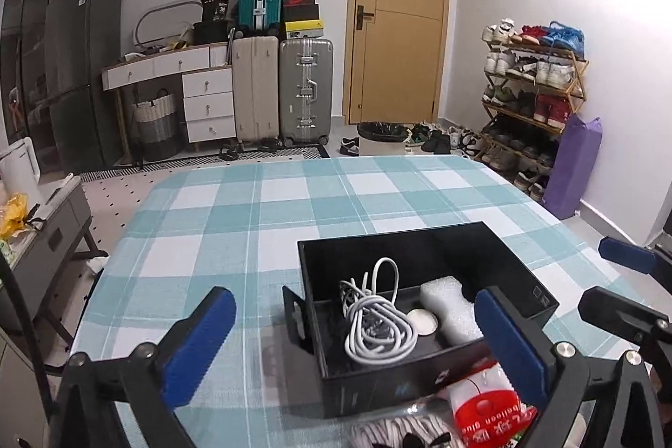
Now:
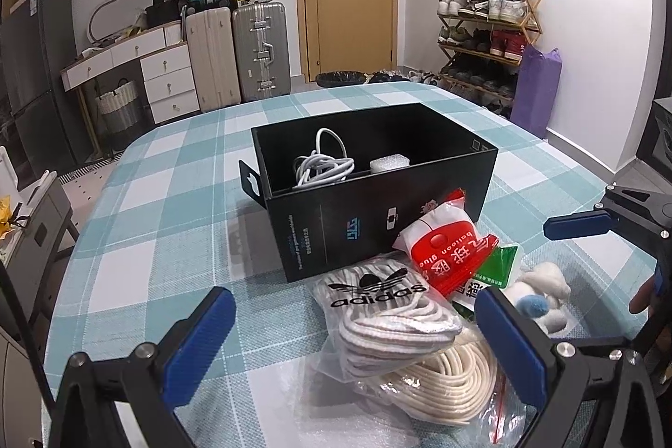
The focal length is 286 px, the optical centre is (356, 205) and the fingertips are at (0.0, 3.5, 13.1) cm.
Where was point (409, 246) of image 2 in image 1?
[454, 406]
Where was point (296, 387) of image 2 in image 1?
out of view
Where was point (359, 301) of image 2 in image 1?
out of view
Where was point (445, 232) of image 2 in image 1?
[492, 398]
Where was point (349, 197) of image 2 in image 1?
[408, 370]
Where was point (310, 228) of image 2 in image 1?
[360, 391]
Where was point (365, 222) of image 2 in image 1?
[415, 382]
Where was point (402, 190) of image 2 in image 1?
[458, 356]
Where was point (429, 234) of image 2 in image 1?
[476, 397]
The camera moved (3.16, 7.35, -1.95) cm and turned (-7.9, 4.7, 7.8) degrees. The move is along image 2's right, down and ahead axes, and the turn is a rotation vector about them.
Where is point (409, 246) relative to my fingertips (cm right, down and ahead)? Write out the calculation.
In image 1: (454, 406)
Lens distortion: too large to triangulate
Depth ≈ 18.2 cm
Right of the camera = (x - centre x) * depth / focal length = (409 - 356) * 18.2 / 286 = 3.4 cm
Down from the camera = (y - centre y) * depth / focal length = (246 - 205) * 18.2 / 286 = 2.6 cm
Offset = (right, down, depth) - fingertips = (3.4, 2.6, 18.2) - (0.0, 3.5, 13.1) = (3.4, -0.9, 5.1) cm
Would the fingertips close on that exact spot? no
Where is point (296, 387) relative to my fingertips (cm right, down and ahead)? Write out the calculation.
In image 1: out of view, so can't triangulate
Depth ≈ 13.4 cm
Right of the camera ≈ -3.3 cm
Down from the camera ≈ 10.2 cm
Offset = (right, down, depth) - fingertips = (-3.3, 10.2, 13.4) - (0.0, 3.5, 13.1) = (-3.3, 6.7, 0.3) cm
Would the fingertips close on that exact spot? no
